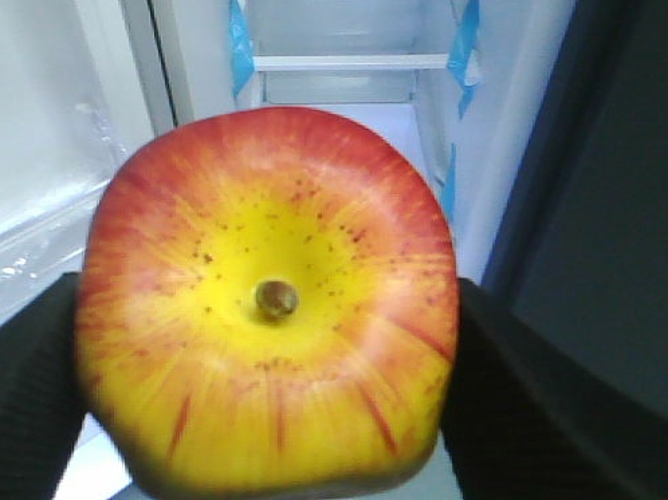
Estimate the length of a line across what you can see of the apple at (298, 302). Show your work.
Real size ≈ 5.6 cm
Opposite edges: (78, 302), (458, 302)
Apparent size = 458 − 78 = 380 px
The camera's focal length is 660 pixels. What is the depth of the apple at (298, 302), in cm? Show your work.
Distance = focal length × real size ÷ apparent size = 660 × 5.6 ÷ 380 = 9.7 cm
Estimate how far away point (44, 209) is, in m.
0.562
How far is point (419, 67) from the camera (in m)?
0.776
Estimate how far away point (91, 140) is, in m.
0.547
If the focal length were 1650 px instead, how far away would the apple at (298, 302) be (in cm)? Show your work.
Distance = focal length × real size ÷ apparent size = 1650 × 5.6 ÷ 380 = 24.3 cm
